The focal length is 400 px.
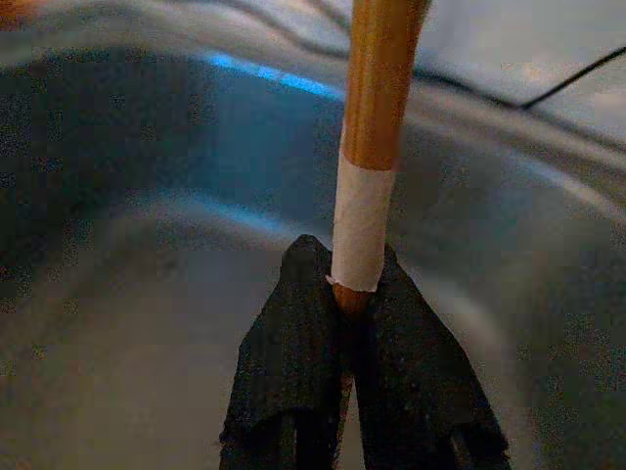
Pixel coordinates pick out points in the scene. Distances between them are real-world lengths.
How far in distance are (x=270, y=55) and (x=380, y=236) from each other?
321mm

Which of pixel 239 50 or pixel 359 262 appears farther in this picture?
pixel 239 50

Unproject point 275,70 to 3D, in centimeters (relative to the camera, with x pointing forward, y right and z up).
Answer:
(32.7, -3.1, 13.3)

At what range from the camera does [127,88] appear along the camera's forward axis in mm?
309

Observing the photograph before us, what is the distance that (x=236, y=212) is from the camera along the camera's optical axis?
1.303ft

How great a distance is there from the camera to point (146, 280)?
1.141 feet

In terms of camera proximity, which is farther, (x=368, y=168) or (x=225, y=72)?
(x=225, y=72)

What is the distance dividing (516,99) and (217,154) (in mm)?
294

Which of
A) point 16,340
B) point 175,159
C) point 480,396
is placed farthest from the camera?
point 175,159

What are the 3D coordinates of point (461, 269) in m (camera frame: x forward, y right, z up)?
(0.377, 0.144, -0.039)

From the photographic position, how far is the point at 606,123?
1.248 feet

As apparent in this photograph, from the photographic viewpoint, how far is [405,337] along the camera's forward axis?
0.064 meters

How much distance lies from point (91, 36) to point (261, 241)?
0.721ft

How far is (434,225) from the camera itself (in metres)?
0.371

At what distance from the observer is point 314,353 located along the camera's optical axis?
6.1 centimetres

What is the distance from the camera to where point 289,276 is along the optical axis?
0.076 meters

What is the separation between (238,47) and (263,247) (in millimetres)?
185

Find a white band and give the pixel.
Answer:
(360, 223)
